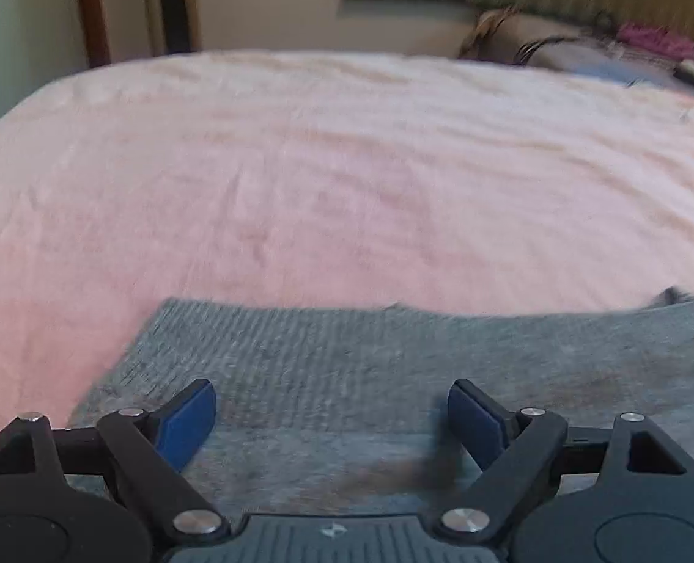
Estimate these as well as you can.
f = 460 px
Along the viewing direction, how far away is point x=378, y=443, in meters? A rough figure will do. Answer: 0.14 m
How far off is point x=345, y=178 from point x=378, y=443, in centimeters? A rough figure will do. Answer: 18 cm
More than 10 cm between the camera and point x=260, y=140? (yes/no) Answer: yes
